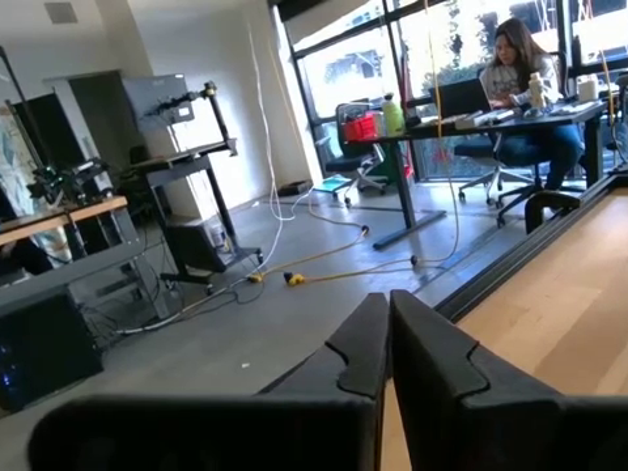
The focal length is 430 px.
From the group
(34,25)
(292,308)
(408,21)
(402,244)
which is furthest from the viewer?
(34,25)

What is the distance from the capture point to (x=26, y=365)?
7.650 feet

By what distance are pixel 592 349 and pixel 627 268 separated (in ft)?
0.530

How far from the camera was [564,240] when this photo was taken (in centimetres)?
56.0

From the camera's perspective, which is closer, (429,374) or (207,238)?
(429,374)

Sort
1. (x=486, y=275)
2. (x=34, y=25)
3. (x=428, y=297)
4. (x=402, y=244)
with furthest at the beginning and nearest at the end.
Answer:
(x=34, y=25) → (x=402, y=244) → (x=428, y=297) → (x=486, y=275)

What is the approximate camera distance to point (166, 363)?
2.286 meters

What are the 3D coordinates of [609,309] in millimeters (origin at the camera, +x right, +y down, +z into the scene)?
(293, 74, 393)

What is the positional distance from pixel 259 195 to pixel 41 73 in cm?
242.0

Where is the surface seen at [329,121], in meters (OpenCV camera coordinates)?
(0.178, -1.276, 4.737)

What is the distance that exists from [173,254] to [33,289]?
31.64 inches

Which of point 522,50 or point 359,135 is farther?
point 359,135

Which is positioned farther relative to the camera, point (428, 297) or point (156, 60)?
point (156, 60)

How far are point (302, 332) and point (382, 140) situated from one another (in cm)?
118.5

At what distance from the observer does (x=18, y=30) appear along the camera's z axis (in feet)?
13.953

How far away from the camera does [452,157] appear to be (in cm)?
356.1

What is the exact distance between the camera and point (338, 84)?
4.480 metres

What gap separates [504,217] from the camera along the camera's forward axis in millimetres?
2822

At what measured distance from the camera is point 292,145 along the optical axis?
16.433 ft

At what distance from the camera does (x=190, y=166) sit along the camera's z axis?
2.793 meters

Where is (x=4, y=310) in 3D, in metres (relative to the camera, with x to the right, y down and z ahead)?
(-1.591, 0.390, 2.307)

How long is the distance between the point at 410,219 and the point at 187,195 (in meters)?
2.373

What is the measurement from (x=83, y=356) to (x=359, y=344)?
2782mm
